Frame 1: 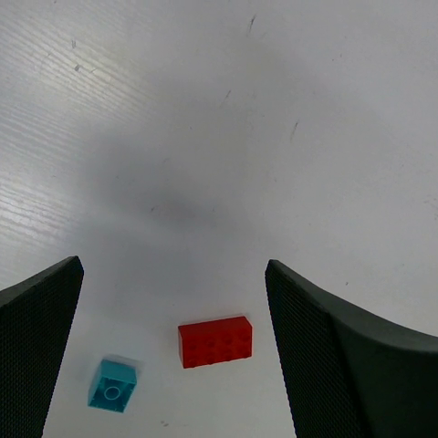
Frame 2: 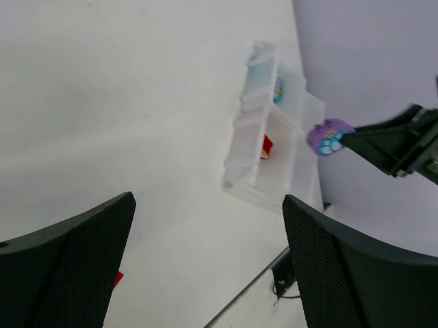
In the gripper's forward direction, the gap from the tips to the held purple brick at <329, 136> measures 20.0 cm.
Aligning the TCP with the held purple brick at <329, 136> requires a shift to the right.
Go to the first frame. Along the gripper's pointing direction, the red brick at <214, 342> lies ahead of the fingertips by 3.5 cm.
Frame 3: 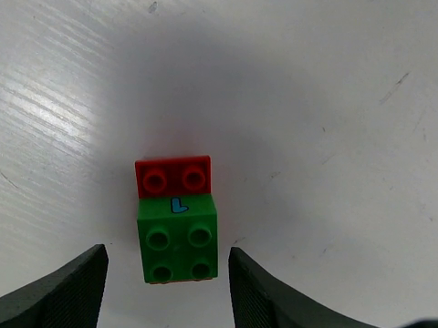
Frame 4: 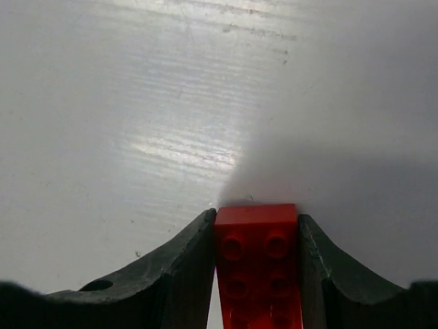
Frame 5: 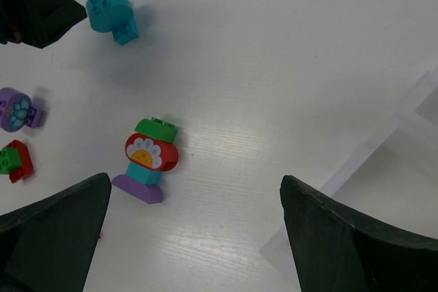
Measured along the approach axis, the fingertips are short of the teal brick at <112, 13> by 29.7 cm.
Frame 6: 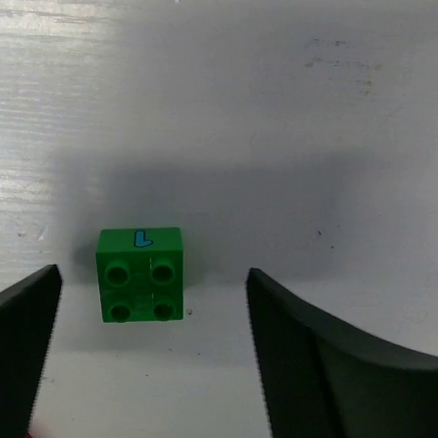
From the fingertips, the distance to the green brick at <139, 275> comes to 0.9 cm.
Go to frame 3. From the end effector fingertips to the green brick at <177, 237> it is 1.3 cm.
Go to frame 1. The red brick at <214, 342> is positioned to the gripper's right.
